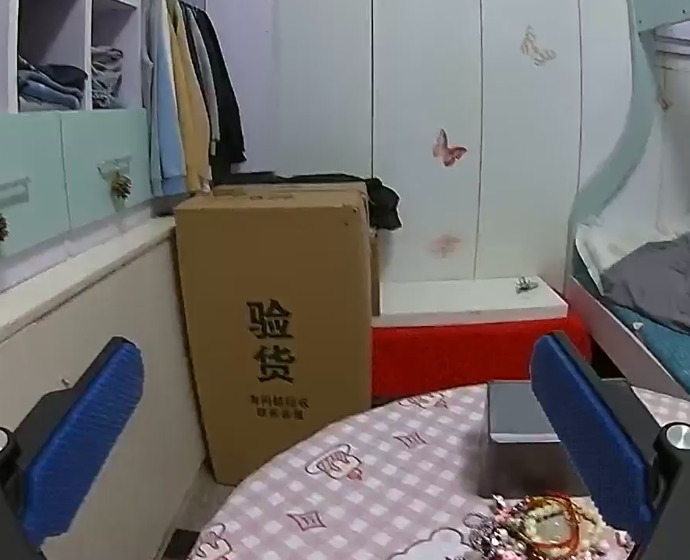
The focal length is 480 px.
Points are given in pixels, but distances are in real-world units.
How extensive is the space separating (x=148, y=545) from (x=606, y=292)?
59.09 inches

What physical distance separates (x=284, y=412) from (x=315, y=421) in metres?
0.08

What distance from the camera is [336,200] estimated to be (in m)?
1.05

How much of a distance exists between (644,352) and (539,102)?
95.8cm

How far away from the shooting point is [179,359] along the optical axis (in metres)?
1.14

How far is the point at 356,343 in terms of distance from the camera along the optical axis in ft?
3.75

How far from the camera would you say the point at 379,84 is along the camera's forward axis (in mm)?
1585

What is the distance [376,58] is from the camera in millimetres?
1552

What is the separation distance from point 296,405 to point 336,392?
0.11m

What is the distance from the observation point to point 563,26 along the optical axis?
1457mm

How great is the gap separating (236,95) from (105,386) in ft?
5.28

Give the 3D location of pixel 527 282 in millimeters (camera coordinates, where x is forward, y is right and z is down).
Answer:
(1703, 672, 25)

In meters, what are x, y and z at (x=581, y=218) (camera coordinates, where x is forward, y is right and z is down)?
(1.669, 0.897, -0.206)

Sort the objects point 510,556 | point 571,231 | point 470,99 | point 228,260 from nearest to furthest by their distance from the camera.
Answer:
point 510,556
point 228,260
point 470,99
point 571,231

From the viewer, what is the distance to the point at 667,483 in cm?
6.2

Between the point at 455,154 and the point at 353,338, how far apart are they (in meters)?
0.86

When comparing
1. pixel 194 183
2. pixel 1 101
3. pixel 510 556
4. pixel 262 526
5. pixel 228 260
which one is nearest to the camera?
pixel 510 556

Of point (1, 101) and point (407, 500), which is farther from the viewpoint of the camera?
point (1, 101)

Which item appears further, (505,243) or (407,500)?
(505,243)

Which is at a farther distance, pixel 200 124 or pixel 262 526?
pixel 200 124

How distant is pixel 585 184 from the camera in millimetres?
1646

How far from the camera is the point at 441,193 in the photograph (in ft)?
5.59

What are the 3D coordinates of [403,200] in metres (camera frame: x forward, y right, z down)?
(1.718, 0.213, -0.287)
